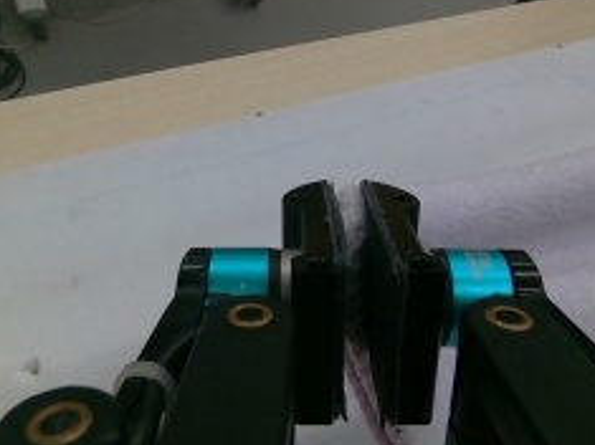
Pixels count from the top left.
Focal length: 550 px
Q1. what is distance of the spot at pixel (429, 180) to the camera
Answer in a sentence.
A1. From where the picture was taken, the spot at pixel (429, 180) is about 25.0 centimeters away.

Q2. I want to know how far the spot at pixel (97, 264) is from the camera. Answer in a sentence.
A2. The z-distance from the camera to the spot at pixel (97, 264) is 20.4 centimeters.

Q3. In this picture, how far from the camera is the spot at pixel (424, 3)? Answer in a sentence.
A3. From the lens, the spot at pixel (424, 3) is about 165.8 centimeters away.

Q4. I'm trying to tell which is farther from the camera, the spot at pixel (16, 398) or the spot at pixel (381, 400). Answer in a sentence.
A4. In this photo, of the spot at pixel (16, 398) and the spot at pixel (381, 400), the more distant one is the spot at pixel (16, 398).

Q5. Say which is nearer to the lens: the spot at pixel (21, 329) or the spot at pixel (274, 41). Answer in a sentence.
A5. Between the spot at pixel (21, 329) and the spot at pixel (274, 41), the lens is nearest to the spot at pixel (21, 329).

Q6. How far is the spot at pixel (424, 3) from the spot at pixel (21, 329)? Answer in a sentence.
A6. Measured point to point, the spot at pixel (424, 3) and the spot at pixel (21, 329) are 170.2 centimeters apart.

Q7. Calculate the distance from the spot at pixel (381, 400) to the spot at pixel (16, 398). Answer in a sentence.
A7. The actual distance between the spot at pixel (381, 400) and the spot at pixel (16, 398) is close to 13.3 centimeters.

